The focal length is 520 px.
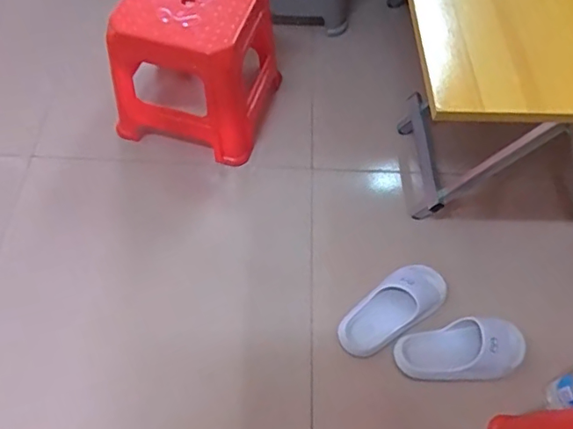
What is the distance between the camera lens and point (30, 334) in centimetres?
106.0

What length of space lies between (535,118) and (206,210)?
720 millimetres

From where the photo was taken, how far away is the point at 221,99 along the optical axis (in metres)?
1.07

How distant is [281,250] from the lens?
1.07 meters

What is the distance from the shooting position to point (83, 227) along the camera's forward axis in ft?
3.66

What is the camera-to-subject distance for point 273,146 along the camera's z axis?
1196 millimetres

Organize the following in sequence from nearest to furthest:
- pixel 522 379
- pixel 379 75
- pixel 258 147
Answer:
1. pixel 522 379
2. pixel 258 147
3. pixel 379 75

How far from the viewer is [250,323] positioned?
3.315 ft

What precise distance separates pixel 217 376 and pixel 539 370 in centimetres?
58.1

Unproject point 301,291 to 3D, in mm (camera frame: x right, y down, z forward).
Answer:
(28, 150, 1014)

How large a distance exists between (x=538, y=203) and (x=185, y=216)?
813 mm

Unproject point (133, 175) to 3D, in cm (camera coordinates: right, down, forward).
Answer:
(-32.8, -8.4, 111.5)

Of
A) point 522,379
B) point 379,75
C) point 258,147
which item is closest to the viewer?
point 522,379

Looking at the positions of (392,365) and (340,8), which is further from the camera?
(340,8)

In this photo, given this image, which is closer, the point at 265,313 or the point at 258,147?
the point at 265,313

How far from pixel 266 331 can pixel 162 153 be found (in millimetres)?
438

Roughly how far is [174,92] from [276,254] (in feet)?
1.69

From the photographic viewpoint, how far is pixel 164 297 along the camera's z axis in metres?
1.08

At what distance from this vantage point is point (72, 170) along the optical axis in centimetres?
109.0

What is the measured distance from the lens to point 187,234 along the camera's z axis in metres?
1.11

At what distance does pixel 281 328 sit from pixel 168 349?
0.25 meters

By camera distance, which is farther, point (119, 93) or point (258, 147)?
point (258, 147)

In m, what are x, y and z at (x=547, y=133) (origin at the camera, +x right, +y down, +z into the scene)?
(0.442, -0.138, 0.883)
